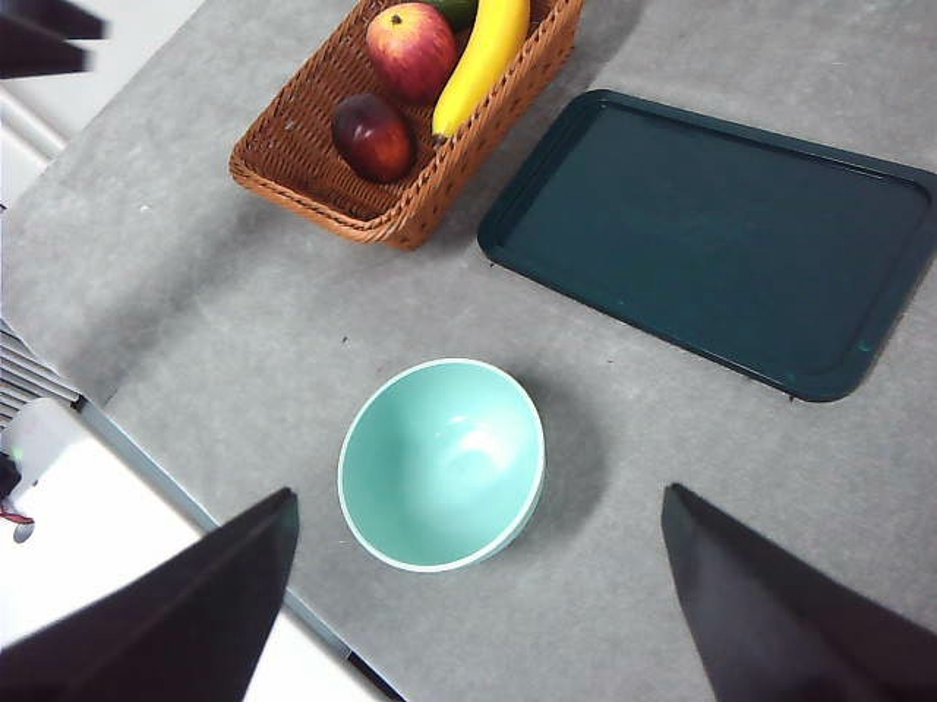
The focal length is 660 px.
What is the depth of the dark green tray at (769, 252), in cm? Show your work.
True size: about 26.4 cm
Opposite edges: (539, 143), (904, 302)
Size in pixels = sqrt((904 - 539)^2 + (302 - 143)^2) = 398 px
Distance = focal length * true size / size in pixels = 660 * 26.4 / 398 = 43.8 cm
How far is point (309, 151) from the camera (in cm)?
55.7
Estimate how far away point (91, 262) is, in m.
0.618
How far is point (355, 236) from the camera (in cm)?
44.4
